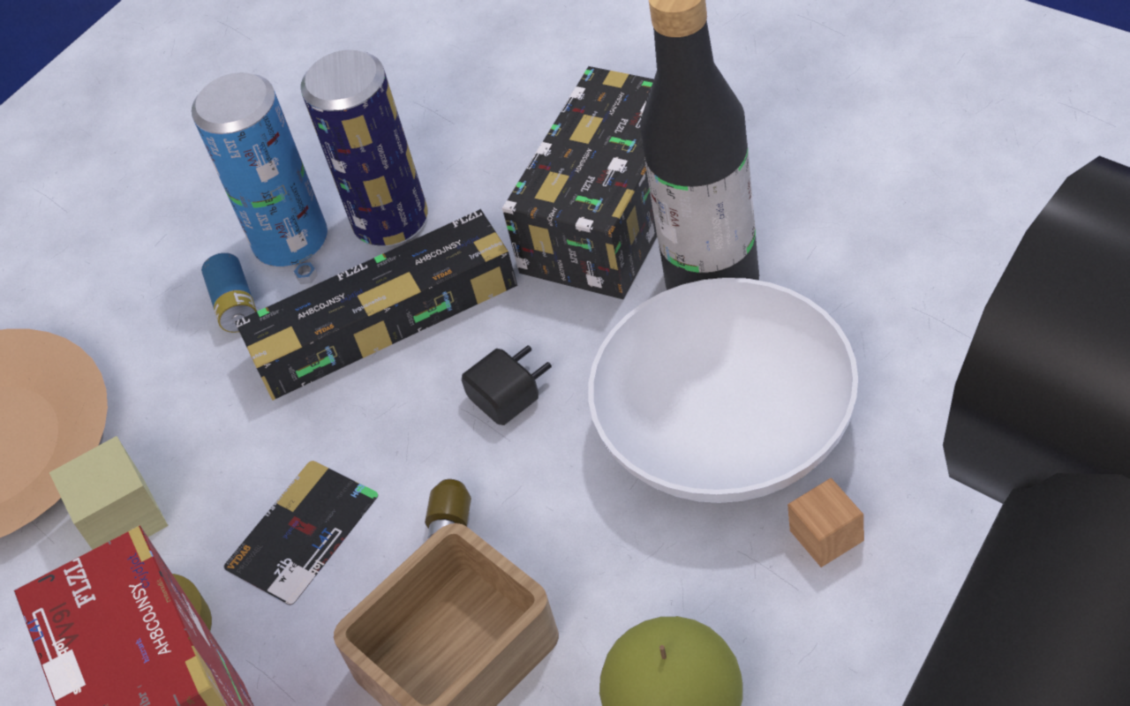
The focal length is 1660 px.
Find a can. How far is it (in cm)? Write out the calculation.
Position in the image: (260, 168)
Endpoints: (222, 76), (297, 264)
Size in the image = sqrt((297 - 222)**2 + (264 - 76)**2) = 202 px
Real size ~ 13.8 cm
Depth = focal length * real size / size in the image = 1660 * 13.8 / 202 = 113.4 cm
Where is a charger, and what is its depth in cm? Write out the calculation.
Position in the image: (502, 385)
Endpoints: (488, 354), (529, 405)
Size in the image = sqrt((529 - 488)**2 + (405 - 354)**2) = 65 px
Real size ~ 4.0 cm
Depth = focal length * real size / size in the image = 1660 * 4.0 / 65 = 102.2 cm
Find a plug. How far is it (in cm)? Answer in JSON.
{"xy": [448, 505], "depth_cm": 94.8}
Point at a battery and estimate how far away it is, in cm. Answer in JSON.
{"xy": [228, 289], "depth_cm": 107.5}
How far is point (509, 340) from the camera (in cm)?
104.7
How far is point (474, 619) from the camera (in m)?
0.924
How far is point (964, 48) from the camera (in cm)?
114.6
